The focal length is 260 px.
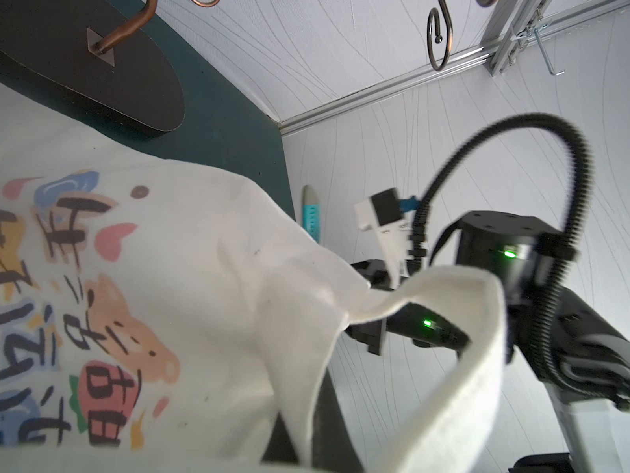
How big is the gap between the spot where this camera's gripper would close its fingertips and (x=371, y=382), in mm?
657

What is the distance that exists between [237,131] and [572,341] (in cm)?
53.0

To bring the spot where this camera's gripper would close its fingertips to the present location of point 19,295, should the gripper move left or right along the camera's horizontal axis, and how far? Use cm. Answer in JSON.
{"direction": "left", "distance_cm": 19.0}

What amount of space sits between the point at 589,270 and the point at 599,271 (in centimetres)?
1.7

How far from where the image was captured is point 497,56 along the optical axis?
0.60 meters

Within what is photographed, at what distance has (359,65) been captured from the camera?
60.5cm

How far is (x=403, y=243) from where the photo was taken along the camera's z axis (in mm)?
246

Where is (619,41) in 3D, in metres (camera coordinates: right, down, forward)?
(0.648, -0.387, 0.570)

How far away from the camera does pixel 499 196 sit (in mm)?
624

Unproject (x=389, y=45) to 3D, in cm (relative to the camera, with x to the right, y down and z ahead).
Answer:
(15.9, -38.3, 56.3)

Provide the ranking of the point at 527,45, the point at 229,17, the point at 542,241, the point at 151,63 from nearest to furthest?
the point at 542,241 → the point at 151,63 → the point at 229,17 → the point at 527,45

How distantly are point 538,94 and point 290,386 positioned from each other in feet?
2.68

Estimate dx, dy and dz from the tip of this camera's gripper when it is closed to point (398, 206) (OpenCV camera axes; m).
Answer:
(0.077, -0.074, 0.145)

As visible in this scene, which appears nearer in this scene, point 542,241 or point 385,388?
point 542,241

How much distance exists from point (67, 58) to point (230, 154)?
252 millimetres

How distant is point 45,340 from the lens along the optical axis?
169mm

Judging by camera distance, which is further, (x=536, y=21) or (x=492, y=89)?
(x=492, y=89)

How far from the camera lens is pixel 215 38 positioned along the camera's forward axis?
1.487ft

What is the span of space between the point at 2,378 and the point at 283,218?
187 millimetres

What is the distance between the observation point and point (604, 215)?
0.56m

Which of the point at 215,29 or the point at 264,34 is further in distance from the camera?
the point at 264,34

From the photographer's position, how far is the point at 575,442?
231 mm

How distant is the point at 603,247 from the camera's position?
0.56m

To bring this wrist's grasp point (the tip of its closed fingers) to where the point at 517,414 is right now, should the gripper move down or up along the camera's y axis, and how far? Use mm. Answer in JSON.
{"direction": "down", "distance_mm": 301}

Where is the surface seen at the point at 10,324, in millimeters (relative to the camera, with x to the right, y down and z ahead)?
(-190, 51, 160)

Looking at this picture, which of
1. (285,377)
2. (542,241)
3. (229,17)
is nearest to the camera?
(285,377)

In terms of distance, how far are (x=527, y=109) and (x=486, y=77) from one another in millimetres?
118
